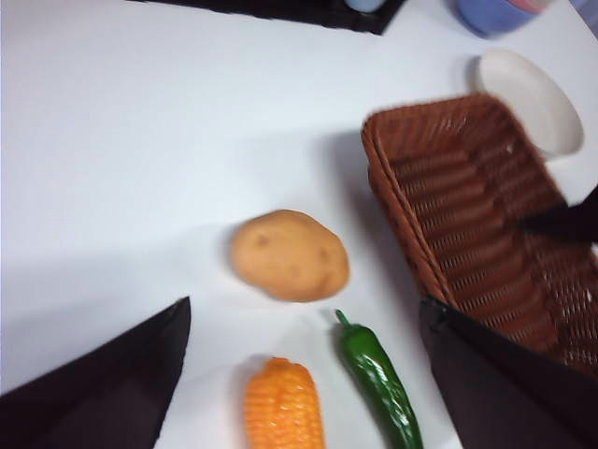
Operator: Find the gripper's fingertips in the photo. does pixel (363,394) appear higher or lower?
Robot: In the photo, pixel (363,394) appears lower than the gripper's fingertips.
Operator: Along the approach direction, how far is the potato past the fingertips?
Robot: 15.5 centimetres more.
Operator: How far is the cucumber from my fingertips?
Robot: The fingertips are 20.3 centimetres from the cucumber.
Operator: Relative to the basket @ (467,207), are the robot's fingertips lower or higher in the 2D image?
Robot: The robot's fingertips are lower in the 2D image.
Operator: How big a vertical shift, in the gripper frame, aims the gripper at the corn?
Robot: Offset is 11.9 centimetres down.
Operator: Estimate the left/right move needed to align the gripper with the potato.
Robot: About 1.0 centimetres to the left, I think.
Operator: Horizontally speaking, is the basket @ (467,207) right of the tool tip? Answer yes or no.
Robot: Yes
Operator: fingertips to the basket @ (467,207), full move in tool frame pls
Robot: Move the gripper 16.6 centimetres to the right, 6.4 centimetres down and 30.2 centimetres forward.
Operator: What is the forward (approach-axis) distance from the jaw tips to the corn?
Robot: 8.1 centimetres ahead.
